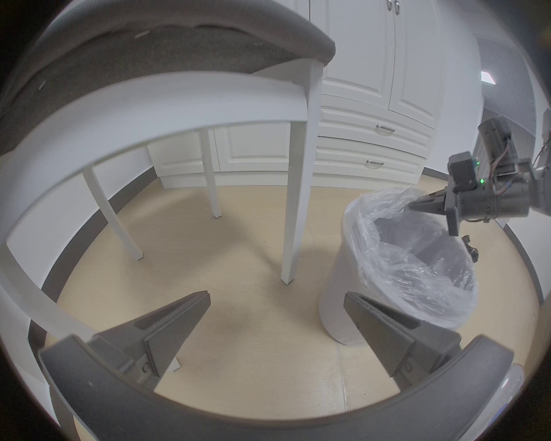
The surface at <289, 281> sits 35.3 centimetres from the camera.
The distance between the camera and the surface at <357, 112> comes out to 50.8 centimetres.
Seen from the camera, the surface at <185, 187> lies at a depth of 76.2 centimetres.
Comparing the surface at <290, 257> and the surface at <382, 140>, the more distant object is the surface at <382, 140>.
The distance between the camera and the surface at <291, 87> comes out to 11.0 centimetres.
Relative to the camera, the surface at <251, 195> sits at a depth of 69.8 centimetres.
